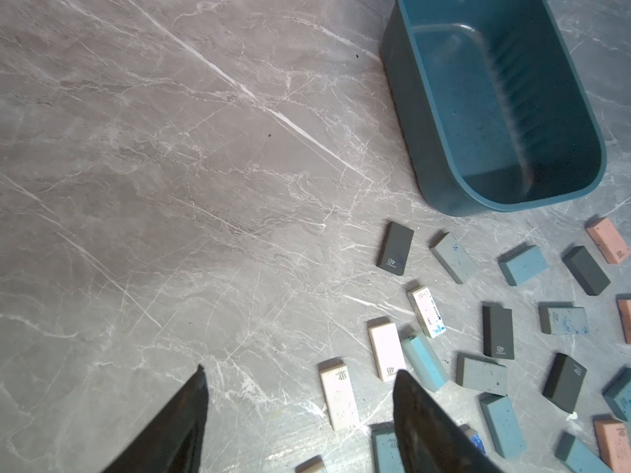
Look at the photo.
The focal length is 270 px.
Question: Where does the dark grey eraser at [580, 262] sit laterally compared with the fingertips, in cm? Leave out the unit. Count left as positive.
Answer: -29.7

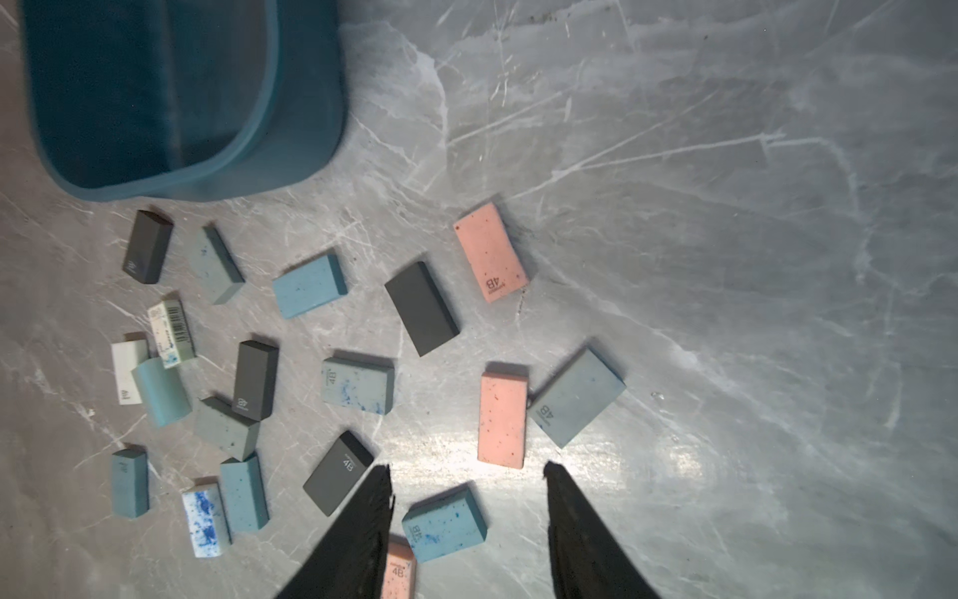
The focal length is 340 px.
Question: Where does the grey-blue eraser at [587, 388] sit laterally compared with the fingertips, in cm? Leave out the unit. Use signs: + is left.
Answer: -5.8

